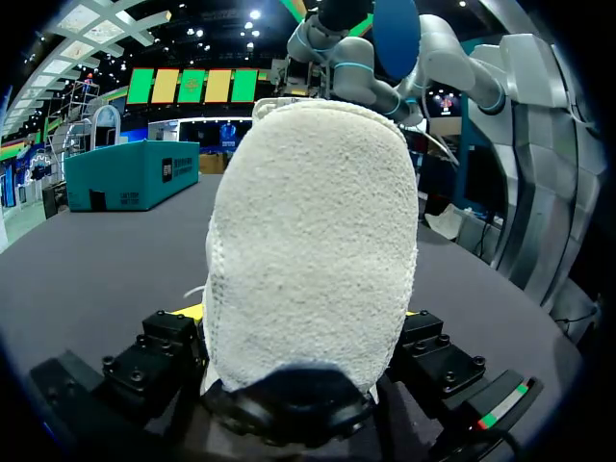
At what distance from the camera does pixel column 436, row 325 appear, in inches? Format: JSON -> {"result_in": 2.5}
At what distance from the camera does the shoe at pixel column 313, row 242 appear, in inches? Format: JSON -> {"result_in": 1.9}
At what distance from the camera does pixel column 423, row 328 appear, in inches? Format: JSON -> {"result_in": 2.5}
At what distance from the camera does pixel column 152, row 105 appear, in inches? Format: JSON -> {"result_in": 149.7}
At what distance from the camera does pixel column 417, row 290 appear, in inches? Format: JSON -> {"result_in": 7.2}
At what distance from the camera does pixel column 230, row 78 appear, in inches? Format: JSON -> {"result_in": 172.4}
